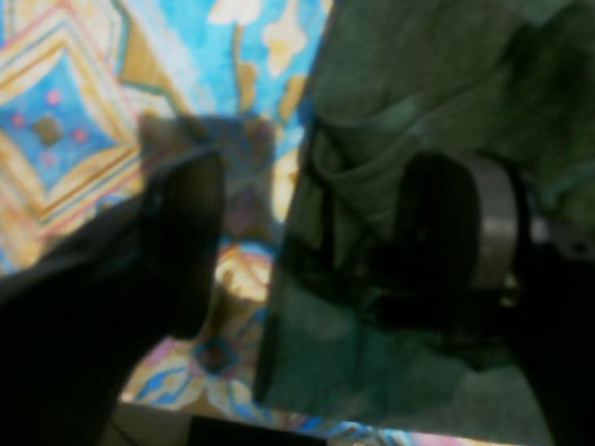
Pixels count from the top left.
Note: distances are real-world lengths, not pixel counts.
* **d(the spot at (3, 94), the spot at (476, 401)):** 0.179 m.
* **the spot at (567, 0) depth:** 0.117 m.
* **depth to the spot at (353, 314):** 0.146 m.
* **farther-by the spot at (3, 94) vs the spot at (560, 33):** 0.020 m.
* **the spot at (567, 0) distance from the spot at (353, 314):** 0.114 m.
